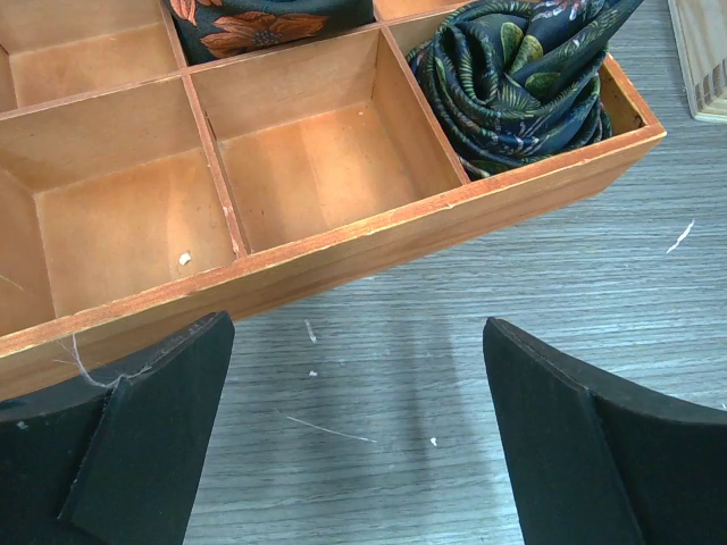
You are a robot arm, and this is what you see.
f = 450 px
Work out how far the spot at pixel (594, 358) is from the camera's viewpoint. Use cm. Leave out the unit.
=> 19.4
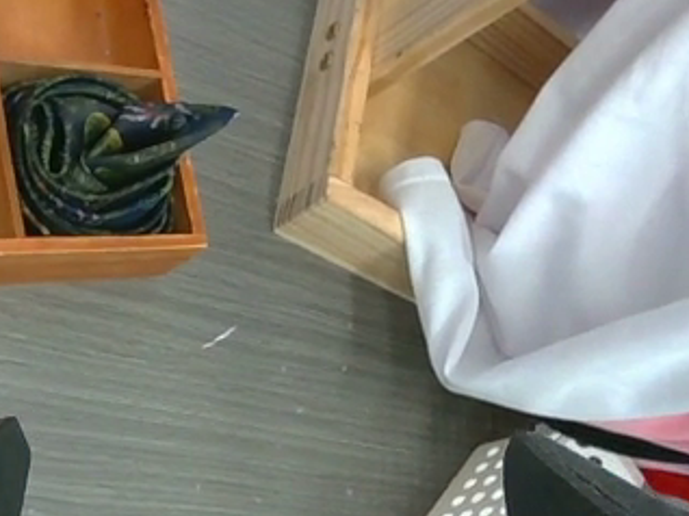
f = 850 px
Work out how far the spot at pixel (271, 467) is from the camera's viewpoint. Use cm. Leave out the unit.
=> 43.8
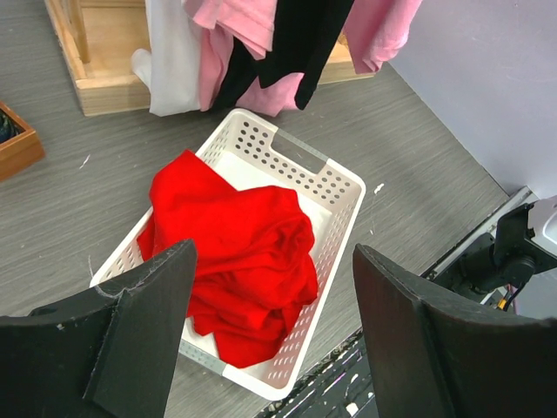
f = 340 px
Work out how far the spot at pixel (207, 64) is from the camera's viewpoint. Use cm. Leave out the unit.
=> 40.2
